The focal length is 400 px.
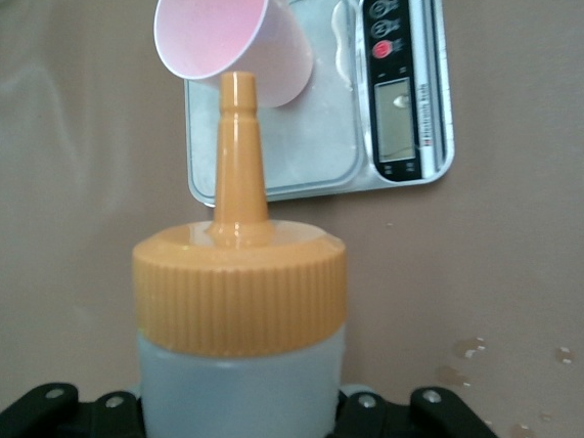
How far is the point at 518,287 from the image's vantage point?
25.0 cm

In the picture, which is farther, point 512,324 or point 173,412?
point 512,324

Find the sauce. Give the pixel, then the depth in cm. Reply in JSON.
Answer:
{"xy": [241, 381], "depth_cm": 8.4}

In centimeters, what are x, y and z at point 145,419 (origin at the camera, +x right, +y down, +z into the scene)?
(-3.8, 5.1, 10.0)

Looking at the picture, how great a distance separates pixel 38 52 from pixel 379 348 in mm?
516

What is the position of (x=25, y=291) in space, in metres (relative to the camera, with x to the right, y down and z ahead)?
(-0.330, 0.089, 0.480)

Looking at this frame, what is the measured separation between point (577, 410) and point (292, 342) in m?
0.242

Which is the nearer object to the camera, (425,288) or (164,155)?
(425,288)

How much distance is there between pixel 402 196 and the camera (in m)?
0.284

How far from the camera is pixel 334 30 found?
27.0 cm

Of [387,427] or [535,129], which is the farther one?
[535,129]

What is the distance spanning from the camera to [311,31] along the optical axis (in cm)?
27.7

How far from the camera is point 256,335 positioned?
81mm

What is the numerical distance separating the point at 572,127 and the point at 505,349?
143 millimetres

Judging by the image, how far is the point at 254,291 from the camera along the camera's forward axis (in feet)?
0.262

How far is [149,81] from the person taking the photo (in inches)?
15.57

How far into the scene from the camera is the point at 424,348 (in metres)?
0.274

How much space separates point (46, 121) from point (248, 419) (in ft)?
1.649
